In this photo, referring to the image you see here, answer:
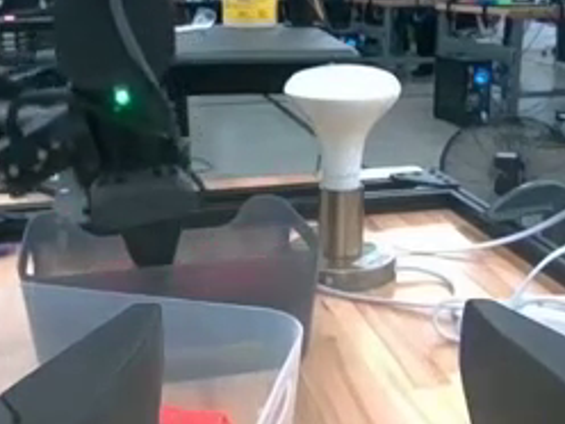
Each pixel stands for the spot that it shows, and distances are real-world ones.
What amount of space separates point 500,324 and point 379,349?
439 millimetres

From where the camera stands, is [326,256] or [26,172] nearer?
[26,172]

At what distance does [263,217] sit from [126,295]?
166mm

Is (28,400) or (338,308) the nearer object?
(28,400)

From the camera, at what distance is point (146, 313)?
0.10 meters

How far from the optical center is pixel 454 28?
17.479 ft

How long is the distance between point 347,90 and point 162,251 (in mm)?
210

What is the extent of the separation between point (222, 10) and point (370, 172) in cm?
70.7

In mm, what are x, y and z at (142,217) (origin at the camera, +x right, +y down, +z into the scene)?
(-75, 3, 391)

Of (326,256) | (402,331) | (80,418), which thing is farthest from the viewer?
(326,256)

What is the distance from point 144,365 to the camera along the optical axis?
0.288 feet

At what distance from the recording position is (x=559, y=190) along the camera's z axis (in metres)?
0.74

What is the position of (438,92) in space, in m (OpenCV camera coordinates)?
(1.099, -0.850, 5.273)

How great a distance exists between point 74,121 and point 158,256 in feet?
0.33

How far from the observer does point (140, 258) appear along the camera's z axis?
46.9 cm

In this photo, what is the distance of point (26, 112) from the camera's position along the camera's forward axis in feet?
1.47

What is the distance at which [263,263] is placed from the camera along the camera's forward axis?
480mm

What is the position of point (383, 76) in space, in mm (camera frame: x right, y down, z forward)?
(83, -112, 614)

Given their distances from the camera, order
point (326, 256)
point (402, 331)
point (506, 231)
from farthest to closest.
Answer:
point (506, 231)
point (326, 256)
point (402, 331)

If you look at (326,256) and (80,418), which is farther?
(326,256)

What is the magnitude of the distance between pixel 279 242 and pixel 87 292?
0.521 ft

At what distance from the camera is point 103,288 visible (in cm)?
45.0

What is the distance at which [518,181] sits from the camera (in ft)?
9.28
